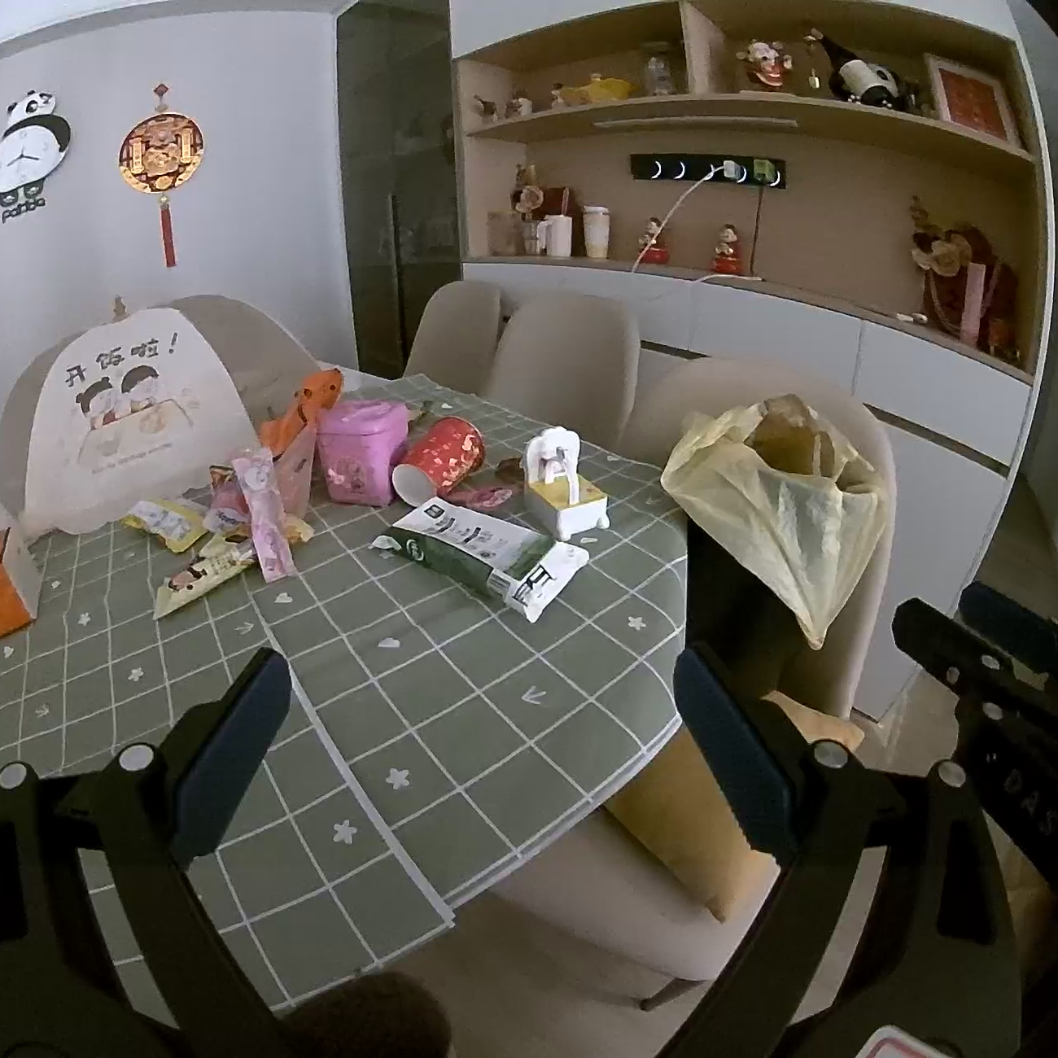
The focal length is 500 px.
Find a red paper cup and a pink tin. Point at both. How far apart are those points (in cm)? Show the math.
Red paper cup: at (451, 449), depth ≈ 48.3 cm
Pink tin: at (360, 435), depth ≈ 45.1 cm
Offset across the image ≈ 8.3 cm
Depth offset = 48.3 - 45.1 = 3.2 cm
Distance = sqrt(offset across the image^2 + depth offset^2) = sqrt(8.3^2 + 3.2^2) = 8.9 cm
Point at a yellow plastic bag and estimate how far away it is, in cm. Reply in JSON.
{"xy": [803, 516], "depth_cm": 38.3}
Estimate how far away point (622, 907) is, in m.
0.415
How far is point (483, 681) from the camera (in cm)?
31.0
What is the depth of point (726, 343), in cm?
101.2
